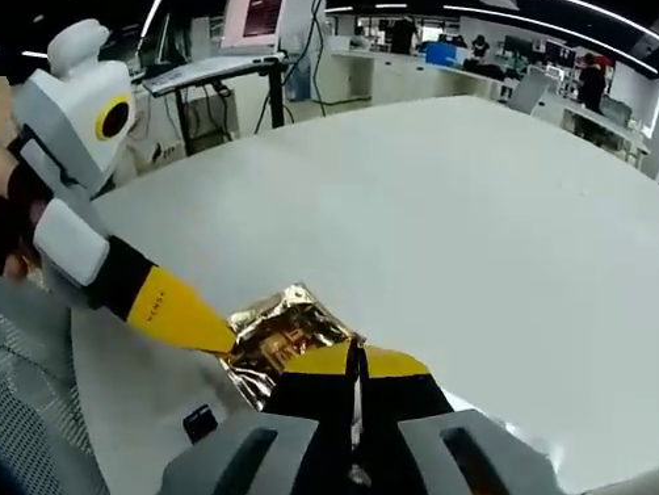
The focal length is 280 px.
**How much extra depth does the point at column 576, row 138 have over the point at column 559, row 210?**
The point at column 576, row 138 is farther by 30.8 cm.

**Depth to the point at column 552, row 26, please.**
It's roughly 243.6 cm from the lens.

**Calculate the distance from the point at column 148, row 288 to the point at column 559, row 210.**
40.6 cm

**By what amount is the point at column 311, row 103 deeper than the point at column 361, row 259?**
Roughly 318.3 cm farther from the camera.

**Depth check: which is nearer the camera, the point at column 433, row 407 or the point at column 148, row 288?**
The point at column 433, row 407 sits closer.

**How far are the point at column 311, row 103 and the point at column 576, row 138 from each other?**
My estimate is 342.2 cm.

